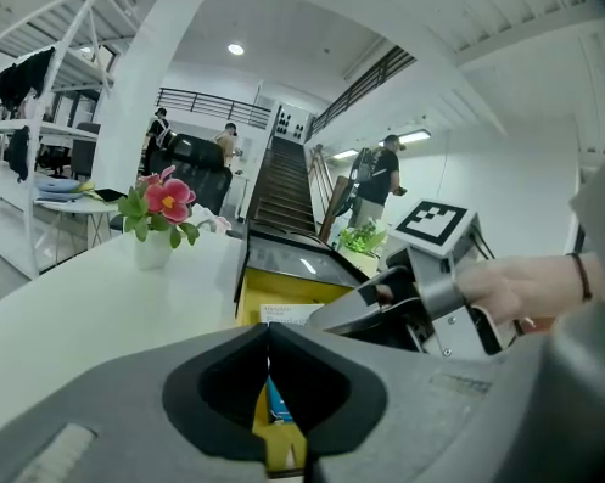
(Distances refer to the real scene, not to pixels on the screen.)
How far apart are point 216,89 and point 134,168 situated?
22.161ft

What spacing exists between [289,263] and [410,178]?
3.883 meters

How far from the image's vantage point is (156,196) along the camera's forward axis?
173mm

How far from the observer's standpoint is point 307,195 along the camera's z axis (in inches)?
170.99

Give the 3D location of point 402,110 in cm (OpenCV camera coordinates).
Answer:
(161.9, -198.2, 238.2)

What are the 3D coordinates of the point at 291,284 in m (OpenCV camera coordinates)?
(-0.016, 0.064, 0.274)

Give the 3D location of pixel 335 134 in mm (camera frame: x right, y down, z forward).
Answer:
(866, -2577, 4120)

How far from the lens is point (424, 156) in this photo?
3041mm

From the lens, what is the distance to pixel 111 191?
642 mm

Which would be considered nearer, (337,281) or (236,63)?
(337,281)

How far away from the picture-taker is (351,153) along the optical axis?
4.597 metres

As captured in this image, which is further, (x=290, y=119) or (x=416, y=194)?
(x=290, y=119)

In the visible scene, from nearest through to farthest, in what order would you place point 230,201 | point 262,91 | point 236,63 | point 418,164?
point 418,164 < point 230,201 < point 236,63 < point 262,91

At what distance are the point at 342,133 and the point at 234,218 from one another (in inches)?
124.94

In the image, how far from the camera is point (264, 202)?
3470mm

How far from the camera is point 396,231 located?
168mm

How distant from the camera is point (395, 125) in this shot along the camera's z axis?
121.69 inches

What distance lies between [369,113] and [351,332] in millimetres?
3848

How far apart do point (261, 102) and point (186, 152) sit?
7230 mm

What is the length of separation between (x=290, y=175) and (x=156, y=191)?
15.514 feet

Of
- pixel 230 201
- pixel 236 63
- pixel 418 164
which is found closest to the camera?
pixel 418 164

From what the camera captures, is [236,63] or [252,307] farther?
[236,63]

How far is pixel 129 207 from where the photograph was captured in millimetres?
166
